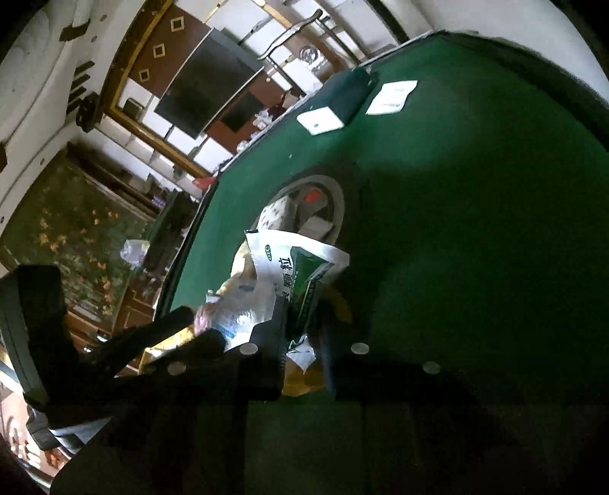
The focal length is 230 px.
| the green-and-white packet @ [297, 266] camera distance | 12cm |
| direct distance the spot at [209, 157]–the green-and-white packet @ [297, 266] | 362cm |
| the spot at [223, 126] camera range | 266cm |
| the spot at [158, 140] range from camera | 281cm |
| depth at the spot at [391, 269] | 19cm |
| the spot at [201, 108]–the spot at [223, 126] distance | 40cm |
